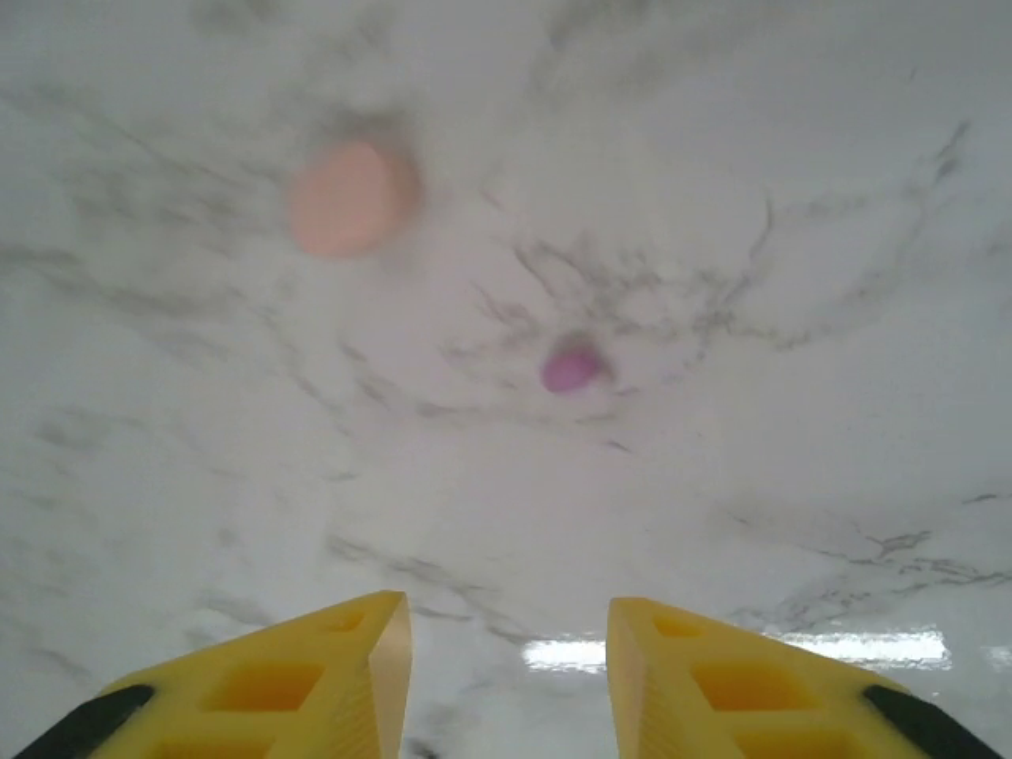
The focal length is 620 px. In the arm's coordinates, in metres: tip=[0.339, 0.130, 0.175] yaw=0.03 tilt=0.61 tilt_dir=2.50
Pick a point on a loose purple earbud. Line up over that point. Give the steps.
Loose purple earbud: pixel (571, 370)
Where the gripper would land: (710, 443)
Error right in the picture ≈ -0.048 m
Error up in the picture ≈ 0.026 m
Picture right, in the arm's axes = (cos(yaw), sin(yaw)) = (cos(0.03), sin(0.03)) = (1.000, 0.030)
Picture up, in the arm's axes = (-sin(yaw), cos(yaw)) = (-0.030, 1.000)
Move = error right · picture right + error up · picture up = -0.048 · (1.000, 0.030) + 0.026 · (-0.030, 1.000) = (-0.049, 0.025) m
Target = tip + move = (0.339, 0.130) + (-0.049, 0.025) = (0.290, 0.155) m
Distance to move = √((-0.049)² + 0.025²) = 0.055 m
Lined up before moving (within 0.02 m)? 0.055 ≥ 0.02, so no
